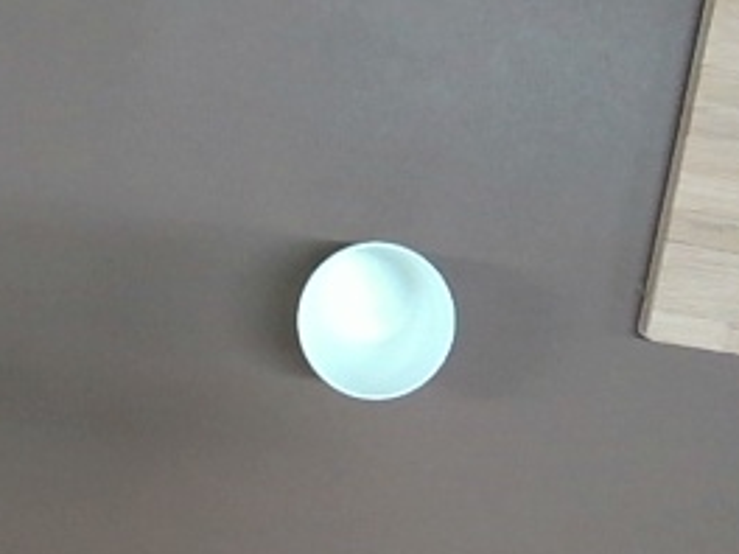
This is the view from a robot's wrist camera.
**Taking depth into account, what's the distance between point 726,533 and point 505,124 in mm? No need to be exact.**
~269 millimetres

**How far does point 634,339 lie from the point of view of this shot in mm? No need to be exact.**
~617 millimetres

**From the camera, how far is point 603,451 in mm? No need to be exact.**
~625 millimetres

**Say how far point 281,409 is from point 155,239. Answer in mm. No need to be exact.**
~119 millimetres

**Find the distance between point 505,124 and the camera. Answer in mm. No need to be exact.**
~597 millimetres

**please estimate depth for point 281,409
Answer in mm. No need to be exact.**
~611 millimetres

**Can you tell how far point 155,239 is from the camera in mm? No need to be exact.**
~594 millimetres

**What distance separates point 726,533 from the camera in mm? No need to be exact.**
~635 millimetres

